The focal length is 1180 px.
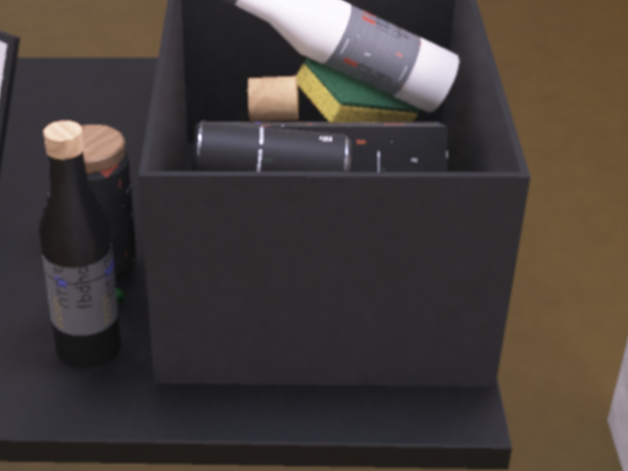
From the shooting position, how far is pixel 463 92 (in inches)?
47.29

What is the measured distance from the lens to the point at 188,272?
37.92 inches

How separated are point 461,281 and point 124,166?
335mm

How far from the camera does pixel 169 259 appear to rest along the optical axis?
3.132 ft

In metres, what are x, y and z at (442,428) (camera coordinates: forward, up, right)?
(1.004, -0.163, 0.108)

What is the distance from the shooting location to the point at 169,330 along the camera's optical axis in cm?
100.0

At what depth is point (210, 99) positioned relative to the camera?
4.324ft

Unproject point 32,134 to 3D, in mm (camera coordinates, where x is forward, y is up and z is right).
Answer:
(1366, 118, -329)

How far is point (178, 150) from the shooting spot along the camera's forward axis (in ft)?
3.98

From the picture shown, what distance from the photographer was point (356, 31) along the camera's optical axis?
109.8 centimetres

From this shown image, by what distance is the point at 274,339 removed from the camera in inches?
39.71

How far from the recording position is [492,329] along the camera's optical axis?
3.305 ft

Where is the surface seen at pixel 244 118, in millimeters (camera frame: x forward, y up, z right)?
(1334, 132, -78)
